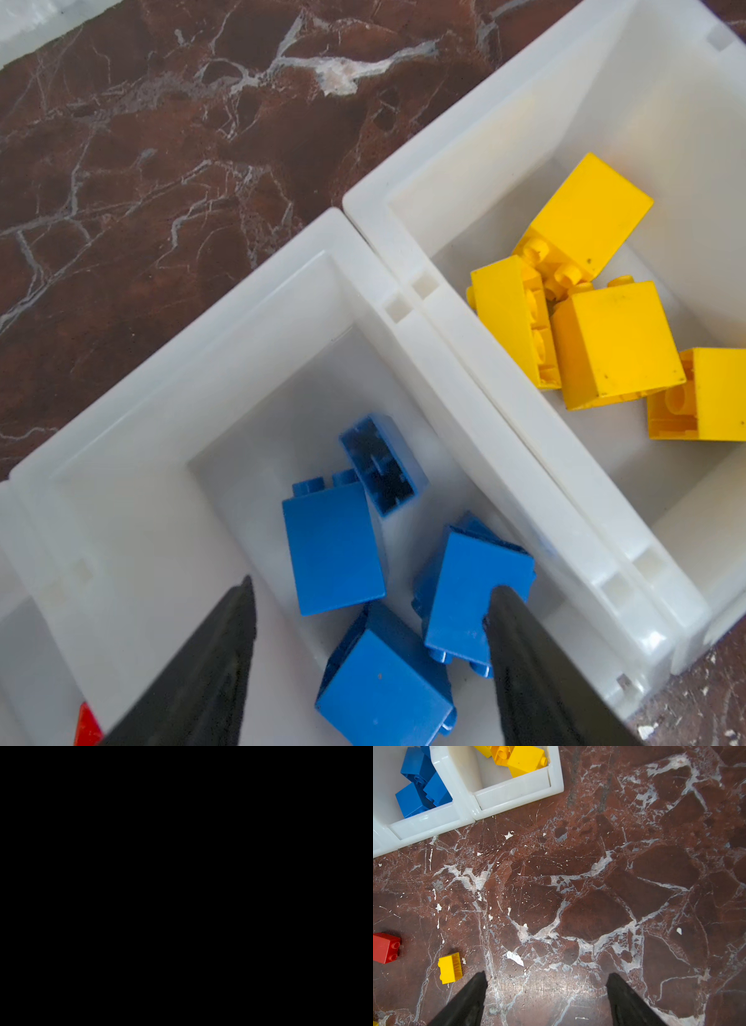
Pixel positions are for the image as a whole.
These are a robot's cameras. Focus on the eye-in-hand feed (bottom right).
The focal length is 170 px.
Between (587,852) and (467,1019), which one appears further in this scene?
(587,852)

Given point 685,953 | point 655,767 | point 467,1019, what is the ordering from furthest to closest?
point 655,767 → point 685,953 → point 467,1019

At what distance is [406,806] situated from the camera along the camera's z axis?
208mm

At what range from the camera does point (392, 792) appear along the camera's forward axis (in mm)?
214

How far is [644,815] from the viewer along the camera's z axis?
0.730 ft

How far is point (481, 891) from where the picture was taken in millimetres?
227

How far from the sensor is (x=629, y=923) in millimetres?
212

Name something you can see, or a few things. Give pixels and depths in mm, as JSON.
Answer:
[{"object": "brown marble-patterned floor", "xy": [595, 916], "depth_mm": 215}]

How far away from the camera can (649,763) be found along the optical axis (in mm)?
228

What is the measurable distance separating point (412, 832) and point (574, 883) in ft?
0.731

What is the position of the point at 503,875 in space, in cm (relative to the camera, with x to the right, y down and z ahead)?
(-7.9, -1.4, 22.8)

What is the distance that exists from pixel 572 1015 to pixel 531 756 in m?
0.302

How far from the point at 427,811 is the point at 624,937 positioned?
285mm

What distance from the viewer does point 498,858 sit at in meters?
0.230

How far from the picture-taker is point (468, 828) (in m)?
0.237

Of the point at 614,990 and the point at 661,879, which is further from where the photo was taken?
the point at 661,879

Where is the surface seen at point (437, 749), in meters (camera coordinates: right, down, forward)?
(-0.126, -0.132, 0.160)

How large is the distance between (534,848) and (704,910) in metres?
0.216
